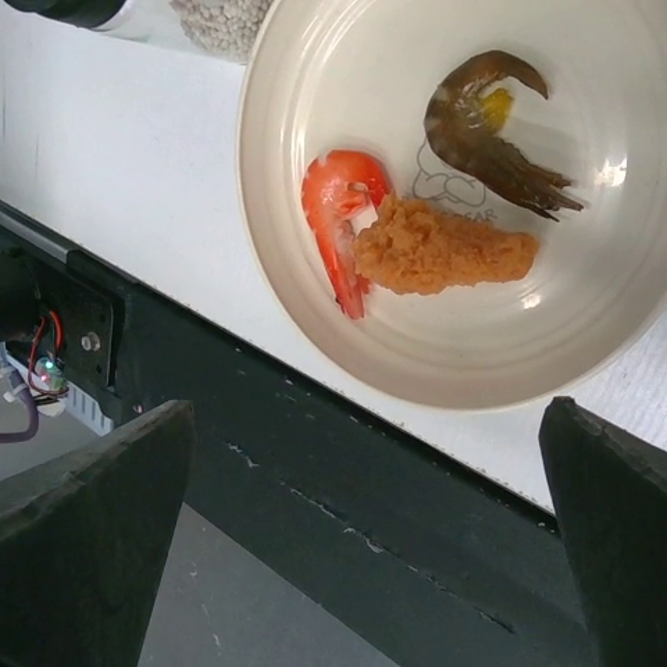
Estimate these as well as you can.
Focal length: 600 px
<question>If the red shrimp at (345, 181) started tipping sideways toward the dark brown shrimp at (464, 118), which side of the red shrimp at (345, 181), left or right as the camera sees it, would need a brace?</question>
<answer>Right.</answer>
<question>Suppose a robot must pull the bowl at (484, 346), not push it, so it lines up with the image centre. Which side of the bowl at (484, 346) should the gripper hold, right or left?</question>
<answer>Left.</answer>
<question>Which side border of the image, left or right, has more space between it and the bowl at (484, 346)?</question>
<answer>Left.</answer>
